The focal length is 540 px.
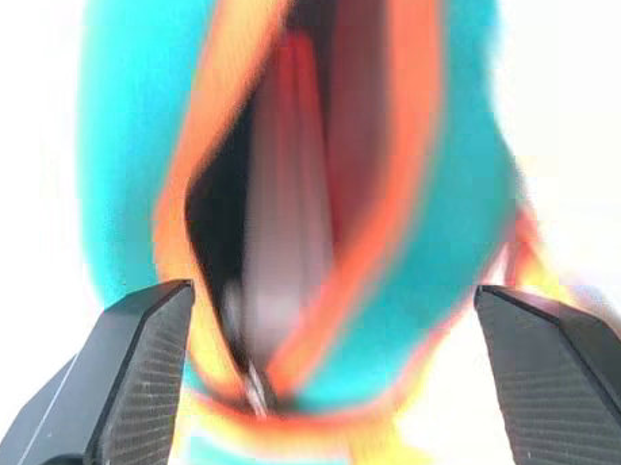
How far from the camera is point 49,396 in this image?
64mm

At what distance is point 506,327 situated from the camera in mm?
92

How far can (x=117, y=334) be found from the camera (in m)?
0.073

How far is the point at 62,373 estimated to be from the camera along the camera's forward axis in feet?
0.222

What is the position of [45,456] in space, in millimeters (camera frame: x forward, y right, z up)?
(56, -29, -25)

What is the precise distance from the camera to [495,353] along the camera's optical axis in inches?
3.83

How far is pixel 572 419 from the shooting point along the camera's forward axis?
7.2 cm

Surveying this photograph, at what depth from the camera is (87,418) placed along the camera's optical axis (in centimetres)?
6.0

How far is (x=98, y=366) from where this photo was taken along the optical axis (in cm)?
6.8

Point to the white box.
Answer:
(279, 208)
